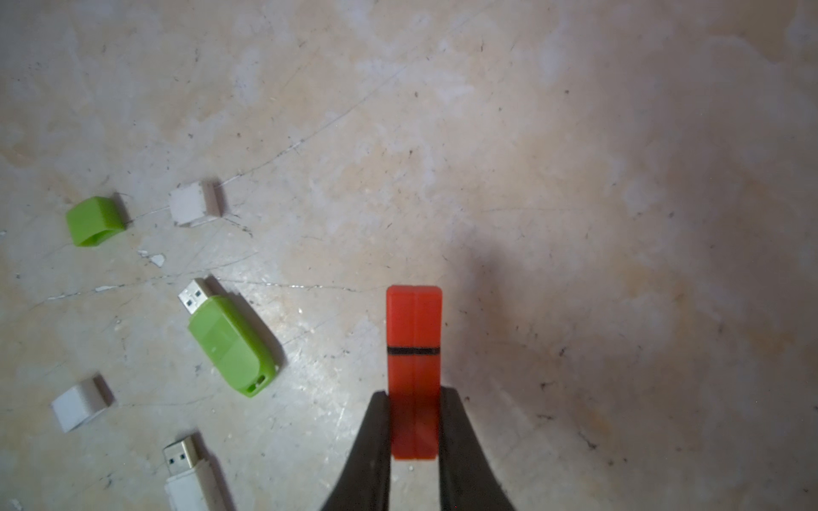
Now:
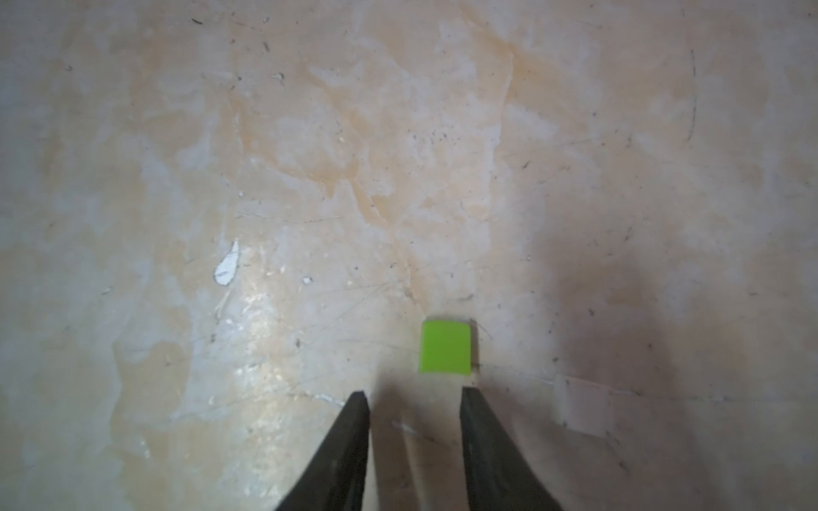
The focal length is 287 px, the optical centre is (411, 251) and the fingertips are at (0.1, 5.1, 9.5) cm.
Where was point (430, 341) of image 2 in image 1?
[72, 224]
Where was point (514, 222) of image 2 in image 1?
[114, 100]
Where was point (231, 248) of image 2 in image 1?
out of view
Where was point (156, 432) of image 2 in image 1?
out of view
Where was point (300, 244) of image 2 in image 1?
out of view
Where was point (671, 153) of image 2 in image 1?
out of view
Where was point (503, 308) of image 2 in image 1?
[132, 171]
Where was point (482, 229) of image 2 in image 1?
[94, 122]
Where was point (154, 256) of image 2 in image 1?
out of view
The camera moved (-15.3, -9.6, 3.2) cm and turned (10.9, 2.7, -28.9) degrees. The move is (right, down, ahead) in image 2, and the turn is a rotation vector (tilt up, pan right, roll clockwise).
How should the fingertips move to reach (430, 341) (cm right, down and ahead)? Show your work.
Same point in image 1: (72, 224)
Lens distortion: small
Corrected for the turn = (72, 224) rotated by (-10.9, -2.7, 28.9) degrees = (102, 112)
Disparity in x = 102 − 430 = -328 px
Pixels from centre = 102 − 411 = -309 px
Depth = (focal length × move right − pixels from centre × move ahead) ÷ disparity = (287 × (-15.3) − (-309) × 3.2) ÷ (-328) = (-4391.1 − (-988.8)) ÷ (-328) = -3402.3 ÷ (-328) = 10.4 cm
Right of the camera ≈ 0.7 cm
Down from the camera ≈ 3.0 cm
Offset = (right, down, depth) − fingertips = (0.7, 3.0, 10.4) − (0.1, 5.1, 9.5) = (0.6, -2.1, 0.9) cm
Is that point where the fingertips would close? no
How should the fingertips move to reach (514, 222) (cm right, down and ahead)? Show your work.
Same point in image 1: (114, 100)
Lens distortion: small
Corrected for the turn = (114, 100) rotated by (-10.9, -2.7, 28.9) degrees = (213, 44)
Disparity in x = 213 − 514 = -301 px
Pixels from centre = 213 − 411 = -198 px
Depth = (focal length × move right − pixels from centre × move ahead) ÷ disparity = (287 × (-15.3) − (-198) × 3.2) ÷ (-301) = (-4391.1 − (-633.6)) ÷ (-301) = -3757.5 ÷ (-301) = 12.5 cm
Right of the camera = (x − centre x) × depth ÷ focal length = (514 − 411) × 12.5 ÷ 287 = 4.5 cm
Down from the camera = (y − centre y) × depth ÷ focal length = (222 − 251) × 12.5 ÷ 287 = -1.3 cm
Offset = (right, down, depth) − fingertips = (4.5, -1.3, 12.5) − (0.1, 5.1, 9.5) = (4.4, -6.4, 3.0) cm
Is that point where the fingertips would close? no
